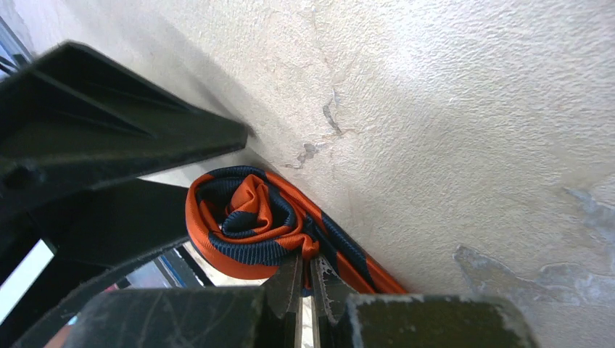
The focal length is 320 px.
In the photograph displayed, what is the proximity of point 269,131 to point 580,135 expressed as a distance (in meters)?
0.108

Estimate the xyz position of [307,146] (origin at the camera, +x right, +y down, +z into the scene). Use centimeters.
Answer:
(-0.2, -1.3, 13.0)

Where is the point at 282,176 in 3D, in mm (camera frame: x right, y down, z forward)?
(-15, -1, 150)

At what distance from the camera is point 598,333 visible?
0.083 metres

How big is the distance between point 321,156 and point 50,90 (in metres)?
0.104

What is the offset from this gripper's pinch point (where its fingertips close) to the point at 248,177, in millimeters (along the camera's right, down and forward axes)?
(-28, -36, 3)

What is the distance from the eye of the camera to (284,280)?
0.323 feet

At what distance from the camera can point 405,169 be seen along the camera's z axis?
0.335 ft

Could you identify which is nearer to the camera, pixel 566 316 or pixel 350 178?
pixel 566 316

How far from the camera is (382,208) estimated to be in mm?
116

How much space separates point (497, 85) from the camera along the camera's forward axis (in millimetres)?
74

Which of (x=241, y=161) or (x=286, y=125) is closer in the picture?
(x=286, y=125)

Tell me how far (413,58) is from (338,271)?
9.3 cm

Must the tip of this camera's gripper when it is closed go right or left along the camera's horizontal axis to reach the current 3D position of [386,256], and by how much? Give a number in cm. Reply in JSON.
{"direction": "right", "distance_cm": 3.2}

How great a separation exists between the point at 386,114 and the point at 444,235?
4.4 centimetres

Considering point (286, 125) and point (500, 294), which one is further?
point (286, 125)

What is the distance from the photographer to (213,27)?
0.448ft

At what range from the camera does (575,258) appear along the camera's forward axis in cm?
7.9

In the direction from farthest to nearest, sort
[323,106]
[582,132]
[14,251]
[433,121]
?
[14,251] > [323,106] > [433,121] > [582,132]

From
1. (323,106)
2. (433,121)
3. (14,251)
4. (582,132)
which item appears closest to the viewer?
(582,132)

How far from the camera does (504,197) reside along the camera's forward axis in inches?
3.33

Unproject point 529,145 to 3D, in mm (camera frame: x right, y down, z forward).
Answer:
(52, -8, 75)

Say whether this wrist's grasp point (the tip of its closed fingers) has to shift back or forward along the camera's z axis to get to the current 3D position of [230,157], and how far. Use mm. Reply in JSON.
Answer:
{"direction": "forward", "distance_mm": 31}

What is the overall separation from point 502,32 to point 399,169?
0.047 metres

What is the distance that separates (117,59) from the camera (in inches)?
8.93

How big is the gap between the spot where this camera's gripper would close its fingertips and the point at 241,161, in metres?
0.062
